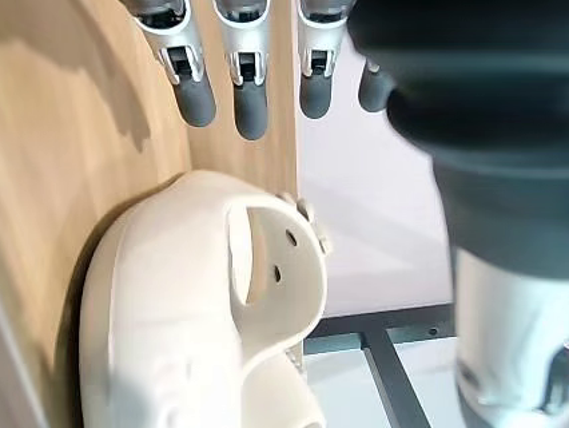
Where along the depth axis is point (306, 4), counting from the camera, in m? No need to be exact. about 0.10 meters
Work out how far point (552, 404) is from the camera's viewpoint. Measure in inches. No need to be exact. about 3 inches
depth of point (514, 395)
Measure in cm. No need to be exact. about 8 centimeters
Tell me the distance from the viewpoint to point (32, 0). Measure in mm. about 86 millimeters
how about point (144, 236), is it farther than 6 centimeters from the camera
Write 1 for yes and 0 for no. 1
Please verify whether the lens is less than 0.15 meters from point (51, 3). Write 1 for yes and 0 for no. 1
